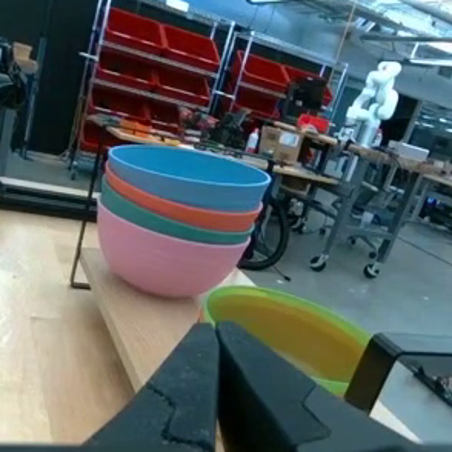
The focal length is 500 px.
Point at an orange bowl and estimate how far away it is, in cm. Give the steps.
Pixel: (229, 222)
Opposite edges: (109, 185), (251, 222)
Apparent size = sqrt((251 - 109)**2 + (222 - 185)**2) = 147 px
Real size ~ 12.4 cm
Distance = focal length * real size / apparent size = 500 * 12.4 / 147 = 42.2 cm
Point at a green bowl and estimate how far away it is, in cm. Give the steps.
Pixel: (120, 206)
Opposite edges: (101, 196), (238, 242)
Apparent size = sqrt((238 - 101)**2 + (242 - 196)**2) = 145 px
Real size ~ 12.5 cm
Distance = focal length * real size / apparent size = 500 * 12.5 / 145 = 43.1 cm
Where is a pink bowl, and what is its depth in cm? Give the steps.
Pixel: (176, 268)
Opposite edges: (98, 241), (226, 274)
Apparent size = sqrt((226 - 98)**2 + (274 - 241)**2) = 132 px
Real size ~ 11.9 cm
Distance = focal length * real size / apparent size = 500 * 11.9 / 132 = 45.1 cm
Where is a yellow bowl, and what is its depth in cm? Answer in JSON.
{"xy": [308, 335], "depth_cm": 35.1}
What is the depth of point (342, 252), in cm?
443.1
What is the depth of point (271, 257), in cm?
357.4
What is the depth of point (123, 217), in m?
0.416
